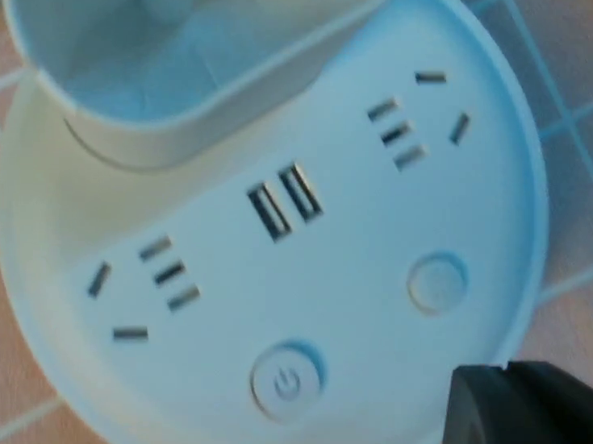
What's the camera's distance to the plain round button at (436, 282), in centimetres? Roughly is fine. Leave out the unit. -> 17
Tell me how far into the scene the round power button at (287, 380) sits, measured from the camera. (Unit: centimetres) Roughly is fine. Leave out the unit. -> 16
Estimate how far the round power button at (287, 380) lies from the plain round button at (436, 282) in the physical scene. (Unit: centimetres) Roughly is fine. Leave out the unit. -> 4
